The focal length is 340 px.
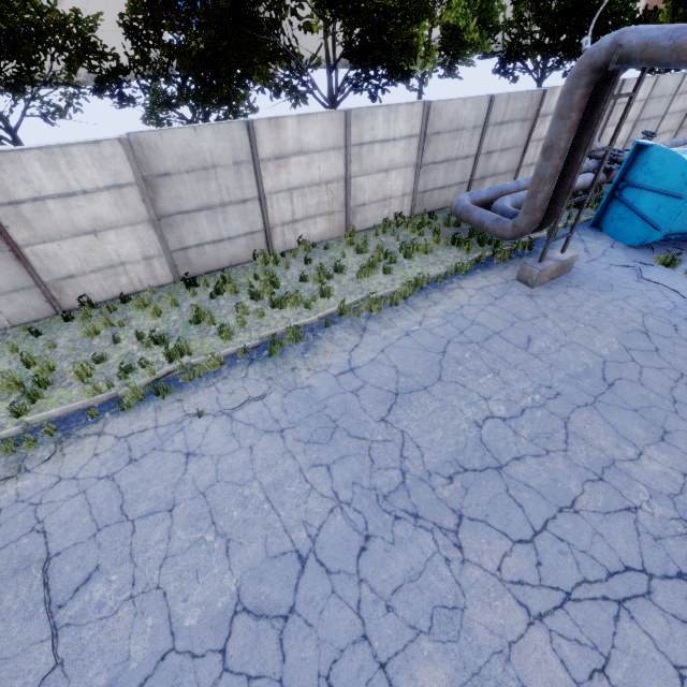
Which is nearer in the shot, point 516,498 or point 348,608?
point 348,608

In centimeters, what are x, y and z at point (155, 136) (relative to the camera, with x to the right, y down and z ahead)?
(-429, -470, 782)

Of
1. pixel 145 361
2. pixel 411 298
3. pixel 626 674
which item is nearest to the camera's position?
pixel 626 674

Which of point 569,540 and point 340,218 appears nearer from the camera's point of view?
point 569,540

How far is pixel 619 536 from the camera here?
4.86 meters

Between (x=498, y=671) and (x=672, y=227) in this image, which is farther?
(x=672, y=227)

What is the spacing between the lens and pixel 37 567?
181 inches

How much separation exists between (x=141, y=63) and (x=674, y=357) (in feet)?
54.5

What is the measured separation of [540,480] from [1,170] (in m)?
11.3

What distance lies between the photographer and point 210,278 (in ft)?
33.2

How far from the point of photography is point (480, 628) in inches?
162

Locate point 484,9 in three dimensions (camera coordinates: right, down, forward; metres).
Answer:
(6.24, -14.79, 15.20)

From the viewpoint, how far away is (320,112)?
9375mm

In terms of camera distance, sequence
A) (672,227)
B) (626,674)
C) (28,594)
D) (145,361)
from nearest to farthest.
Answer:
(626,674) < (28,594) < (145,361) < (672,227)

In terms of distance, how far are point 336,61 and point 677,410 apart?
45.9 feet

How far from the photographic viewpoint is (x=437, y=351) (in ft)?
25.3

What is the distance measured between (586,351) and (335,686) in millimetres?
7647

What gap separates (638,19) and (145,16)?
27.3 meters

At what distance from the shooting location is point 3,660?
3.91m

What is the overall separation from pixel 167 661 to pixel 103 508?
2.37 meters

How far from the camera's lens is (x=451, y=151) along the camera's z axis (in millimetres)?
12398

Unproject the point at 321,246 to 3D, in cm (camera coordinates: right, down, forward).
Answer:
(-74, -328, 1160)

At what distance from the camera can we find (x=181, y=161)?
8.36m
